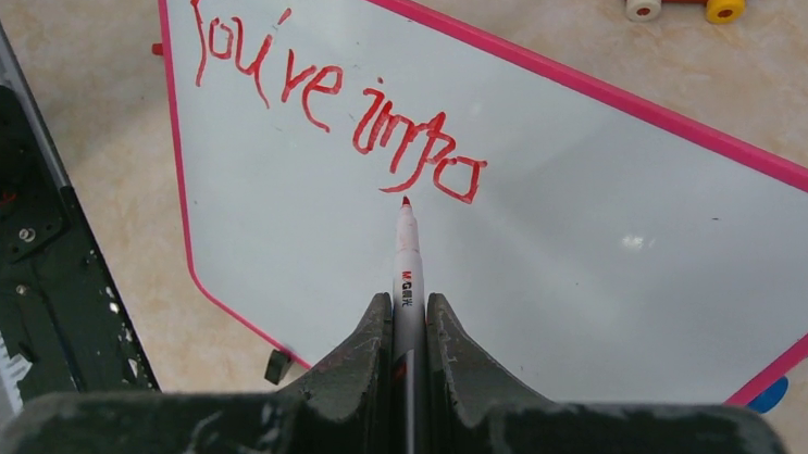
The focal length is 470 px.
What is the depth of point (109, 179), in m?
0.47
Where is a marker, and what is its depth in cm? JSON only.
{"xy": [409, 335], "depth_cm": 10.6}
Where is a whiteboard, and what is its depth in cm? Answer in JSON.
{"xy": [653, 262], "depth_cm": 19.1}
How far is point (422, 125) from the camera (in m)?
0.21
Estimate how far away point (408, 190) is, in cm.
23.6
